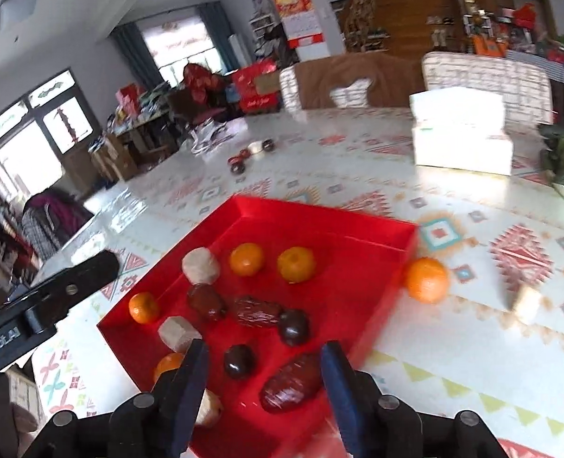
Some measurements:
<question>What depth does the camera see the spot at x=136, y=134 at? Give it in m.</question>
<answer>3.804 m</answer>
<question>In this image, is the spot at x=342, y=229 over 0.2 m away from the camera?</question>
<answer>yes</answer>
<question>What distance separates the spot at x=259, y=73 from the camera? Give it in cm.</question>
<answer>255.8 cm</answer>
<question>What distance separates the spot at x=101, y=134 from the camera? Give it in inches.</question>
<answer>164.3 in</answer>
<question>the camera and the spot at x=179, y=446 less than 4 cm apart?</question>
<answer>no</answer>
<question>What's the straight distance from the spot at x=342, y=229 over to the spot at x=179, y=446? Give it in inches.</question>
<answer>9.9 in</answer>
